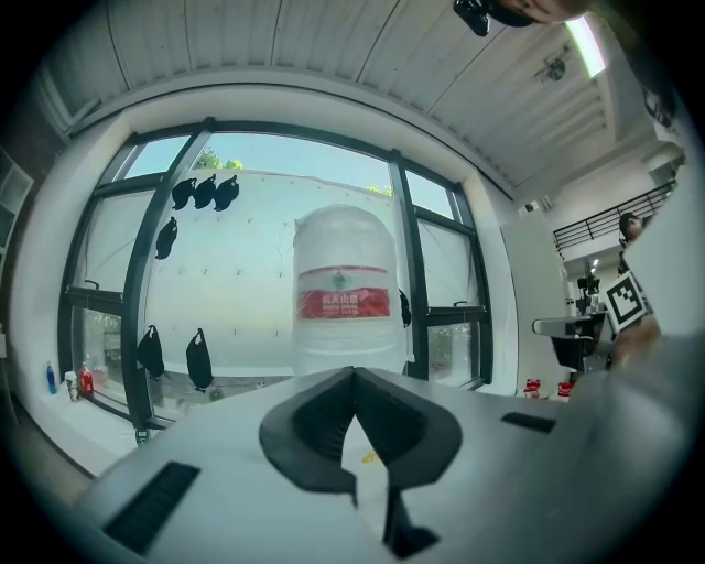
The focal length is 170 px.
Given the spot at <462, 318> and the spot at <210, 289>, return the one farther from the camera.
That's the spot at <462, 318>.

How much distance separates the camera from the bottle at <344, 286>, in centimeters?
It's roughly 31.2 cm from the lens.

Which one is farther, camera-wise: the spot at <401, 203> or the spot at <454, 215>?
It would be the spot at <454, 215>.

How far from the camera would you say the spot at <387, 249> is, in centimeters?
About 38.5 cm.

Looking at this photo, would you say the spot at <398, 174> is nearer to the camera than the spot at <245, 315>? Return a boolean.
false

